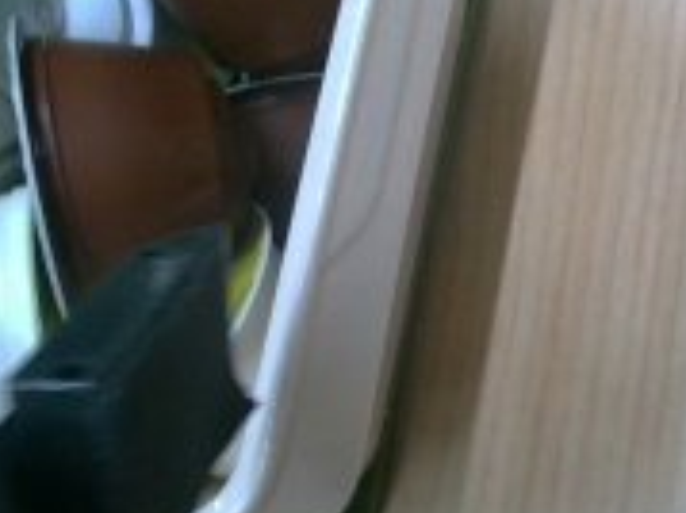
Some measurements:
How far does the brown capsule at column 132, row 143 lie from the point of view of this shot, in cm? Leave out the unit.
Answer:
12.9
The spot at column 197, row 231 — depth, in cm? Leave out the unit.
Answer:
10.0
Depth to the spot at column 182, row 74, please. Use cm. Leave out the unit.
Answer:
13.8
how far away is the spot at column 684, row 135 from the camera in this shot
Use cm. Leave out the unit.
Answer:
15.0
Quick one: depth of the spot at column 67, row 28, in cm? Leave out the unit.
Answer:
15.5
is the spot at column 139, row 105 further away than 27 cm from cam
(yes/no)
Answer:
no
